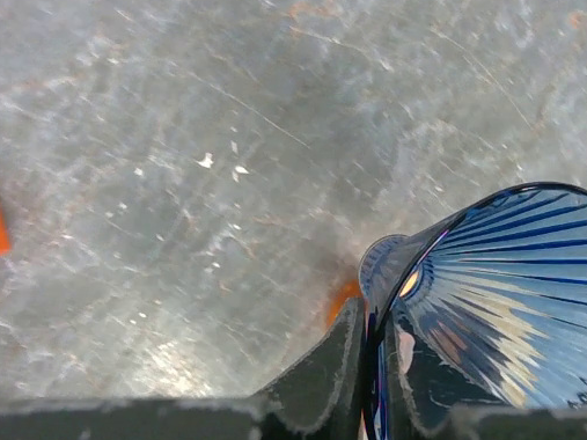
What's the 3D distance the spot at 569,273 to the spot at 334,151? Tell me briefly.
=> Best guess: 26.1 centimetres.
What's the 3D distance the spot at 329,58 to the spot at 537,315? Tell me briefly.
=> Best guess: 29.1 centimetres.
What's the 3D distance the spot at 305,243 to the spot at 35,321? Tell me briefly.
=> Best guess: 18.9 centimetres.
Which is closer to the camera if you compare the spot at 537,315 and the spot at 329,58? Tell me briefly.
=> The spot at 537,315 is the nearer one.
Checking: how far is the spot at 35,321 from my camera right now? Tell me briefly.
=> Approximately 36.5 centimetres.
